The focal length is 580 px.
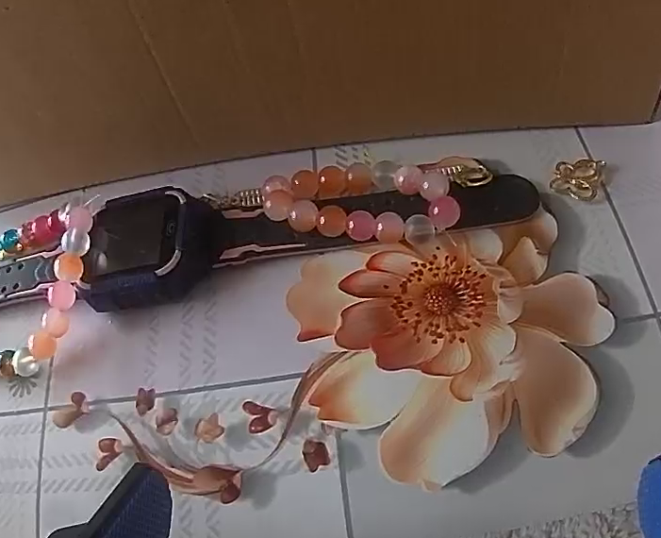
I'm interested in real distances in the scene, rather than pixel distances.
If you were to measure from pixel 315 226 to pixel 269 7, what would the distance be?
0.071 m

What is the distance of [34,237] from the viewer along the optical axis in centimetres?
20.5

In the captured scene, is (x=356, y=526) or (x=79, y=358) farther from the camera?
(x=79, y=358)

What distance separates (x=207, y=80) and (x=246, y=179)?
0.039 meters

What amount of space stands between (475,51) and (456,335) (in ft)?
0.303

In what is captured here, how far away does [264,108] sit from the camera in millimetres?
198

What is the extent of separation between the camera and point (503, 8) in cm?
16.2

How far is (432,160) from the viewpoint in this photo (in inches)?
7.78

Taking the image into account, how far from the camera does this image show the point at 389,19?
16.9 centimetres

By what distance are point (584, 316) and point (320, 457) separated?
0.083 meters

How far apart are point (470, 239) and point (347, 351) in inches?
2.01

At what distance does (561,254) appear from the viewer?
0.551 feet

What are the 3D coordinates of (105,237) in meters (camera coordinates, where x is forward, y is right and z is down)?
(0.189, -0.077, -0.012)

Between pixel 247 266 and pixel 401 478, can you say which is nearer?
pixel 401 478

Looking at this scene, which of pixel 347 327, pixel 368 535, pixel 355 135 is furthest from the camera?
pixel 355 135

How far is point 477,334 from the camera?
0.156 meters

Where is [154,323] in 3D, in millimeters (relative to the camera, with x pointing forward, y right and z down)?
(182, -57, 17)

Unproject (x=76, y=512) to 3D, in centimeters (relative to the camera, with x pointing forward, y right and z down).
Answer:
(15.0, -7.7, 7.0)

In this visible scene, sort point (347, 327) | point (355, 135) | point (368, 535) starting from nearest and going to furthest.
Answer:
point (368, 535), point (347, 327), point (355, 135)

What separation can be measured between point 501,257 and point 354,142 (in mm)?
72

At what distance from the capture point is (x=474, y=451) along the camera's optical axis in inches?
5.40

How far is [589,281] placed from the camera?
15.8cm

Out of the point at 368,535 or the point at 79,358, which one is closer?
the point at 368,535
